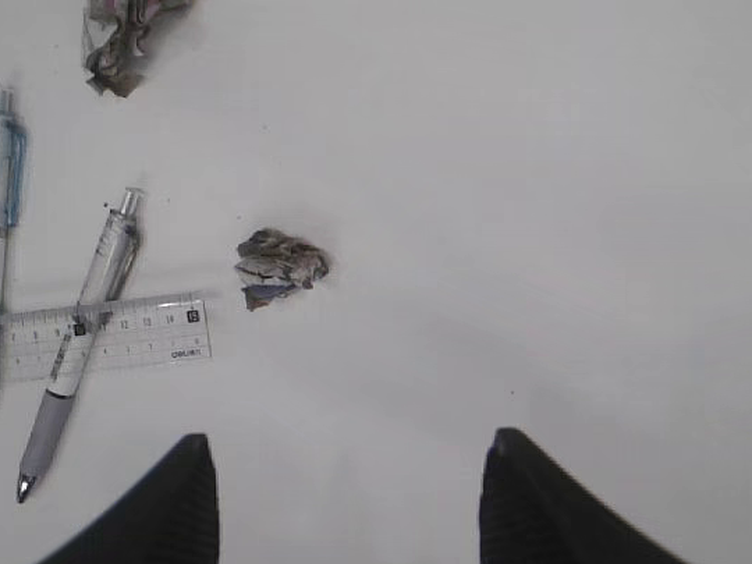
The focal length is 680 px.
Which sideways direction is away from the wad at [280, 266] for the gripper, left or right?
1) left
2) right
2)
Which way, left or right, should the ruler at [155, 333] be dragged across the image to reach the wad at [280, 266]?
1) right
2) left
1)
